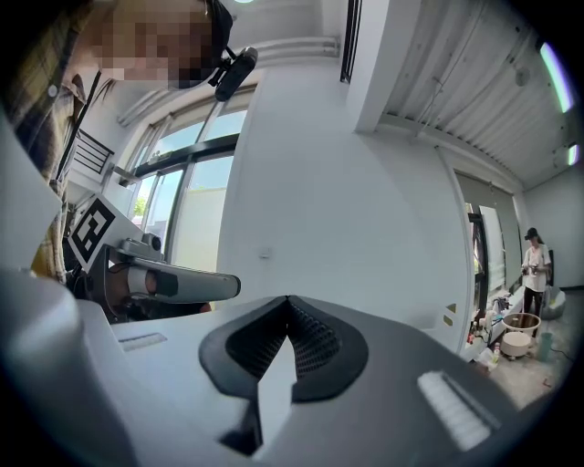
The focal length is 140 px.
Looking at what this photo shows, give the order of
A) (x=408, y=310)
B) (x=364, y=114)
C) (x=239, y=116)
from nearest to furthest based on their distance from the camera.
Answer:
(x=408, y=310)
(x=364, y=114)
(x=239, y=116)

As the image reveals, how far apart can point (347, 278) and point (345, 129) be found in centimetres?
143.0

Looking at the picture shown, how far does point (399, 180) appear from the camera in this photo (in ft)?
3.423

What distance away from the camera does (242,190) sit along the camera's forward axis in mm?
1159

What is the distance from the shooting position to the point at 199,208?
1586mm

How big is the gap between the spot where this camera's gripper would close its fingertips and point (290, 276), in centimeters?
90.9

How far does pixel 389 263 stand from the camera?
907 mm

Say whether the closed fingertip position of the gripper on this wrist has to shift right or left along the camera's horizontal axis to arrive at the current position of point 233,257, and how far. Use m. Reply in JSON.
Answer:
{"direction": "left", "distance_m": 0.437}

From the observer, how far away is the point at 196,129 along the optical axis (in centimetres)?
201.4

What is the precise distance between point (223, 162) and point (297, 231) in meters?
1.493

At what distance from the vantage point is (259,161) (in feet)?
3.957

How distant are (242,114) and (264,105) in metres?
0.730

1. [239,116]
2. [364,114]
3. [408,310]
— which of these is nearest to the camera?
[408,310]

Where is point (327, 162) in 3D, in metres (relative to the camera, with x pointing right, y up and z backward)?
(0.333, 0.583, -1.133)

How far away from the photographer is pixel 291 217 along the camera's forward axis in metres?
1.060

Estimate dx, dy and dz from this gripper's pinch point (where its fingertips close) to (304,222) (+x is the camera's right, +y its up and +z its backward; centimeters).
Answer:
(12.0, 10.3, -93.5)

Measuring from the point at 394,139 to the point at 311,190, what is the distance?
119.3 cm

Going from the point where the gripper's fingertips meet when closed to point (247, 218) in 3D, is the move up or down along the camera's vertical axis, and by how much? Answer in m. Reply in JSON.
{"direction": "up", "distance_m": 0.136}

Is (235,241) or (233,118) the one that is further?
(233,118)

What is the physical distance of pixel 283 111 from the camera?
1.347m

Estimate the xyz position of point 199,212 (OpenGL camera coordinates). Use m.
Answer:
(-1.143, 0.211, -1.573)

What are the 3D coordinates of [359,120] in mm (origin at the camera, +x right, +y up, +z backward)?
(686, 1064, -1073)

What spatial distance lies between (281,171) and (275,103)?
1.138m

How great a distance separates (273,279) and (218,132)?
235.2 centimetres

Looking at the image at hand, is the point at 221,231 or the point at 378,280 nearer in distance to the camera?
the point at 378,280

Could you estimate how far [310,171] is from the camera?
1131 mm

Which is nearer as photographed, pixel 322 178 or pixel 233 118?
pixel 322 178
